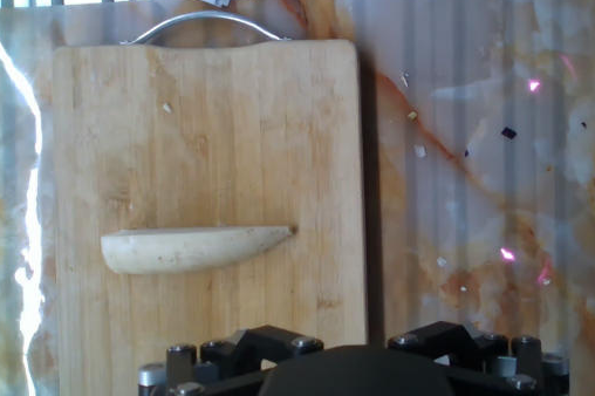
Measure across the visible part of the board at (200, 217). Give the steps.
Actual size ~ 23.5 cm
Opposite edges: (58, 221), (362, 213)
Apparent size = sqrt((362 - 58)**2 + (221 - 213)**2) = 304 px
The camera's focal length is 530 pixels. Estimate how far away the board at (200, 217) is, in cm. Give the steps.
Depth = focal length * actual size / apparent size = 530 * 23.5 / 304 = 41.0 cm
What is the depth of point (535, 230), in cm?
43.3
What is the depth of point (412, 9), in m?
0.432
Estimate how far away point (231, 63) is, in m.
0.412
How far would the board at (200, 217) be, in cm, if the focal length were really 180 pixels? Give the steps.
Depth = focal length * actual size / apparent size = 180 * 23.5 / 304 = 13.9 cm
